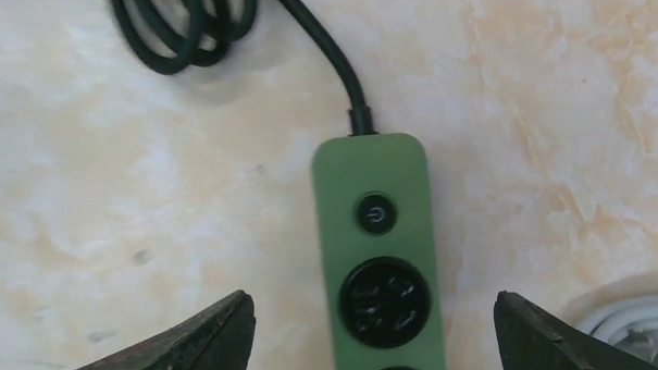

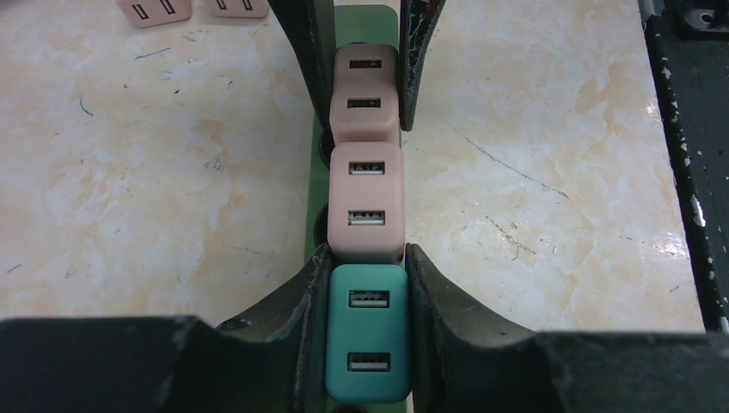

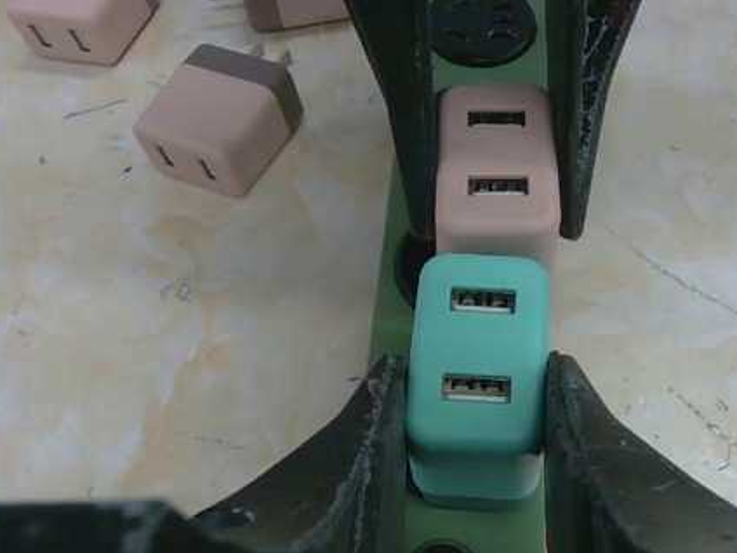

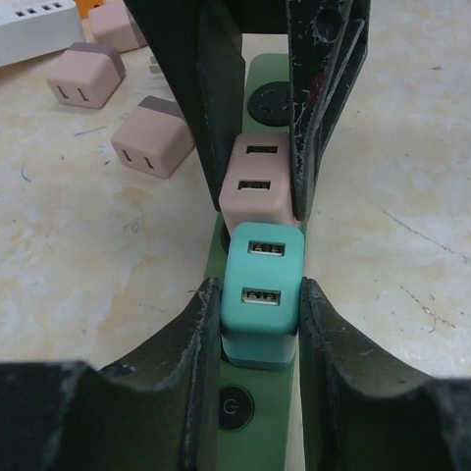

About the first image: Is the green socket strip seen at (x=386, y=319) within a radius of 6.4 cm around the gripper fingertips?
Yes
